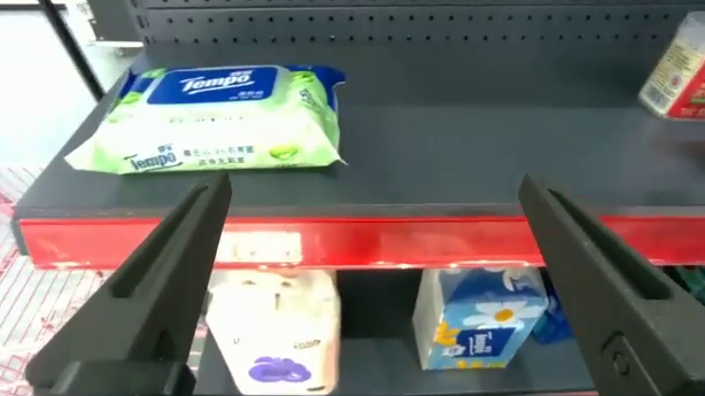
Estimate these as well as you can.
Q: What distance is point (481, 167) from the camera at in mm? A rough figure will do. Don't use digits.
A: Three hundred millimetres
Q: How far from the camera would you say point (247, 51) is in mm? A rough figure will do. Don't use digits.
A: Four hundred sixty millimetres
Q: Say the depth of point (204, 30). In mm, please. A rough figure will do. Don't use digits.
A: Four hundred sixty-seven millimetres
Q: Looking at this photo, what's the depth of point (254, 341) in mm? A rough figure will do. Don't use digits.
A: Four hundred sixty-one millimetres
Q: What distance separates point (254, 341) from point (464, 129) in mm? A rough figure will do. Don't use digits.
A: Three hundred forty-six millimetres
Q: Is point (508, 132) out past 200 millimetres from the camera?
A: Yes
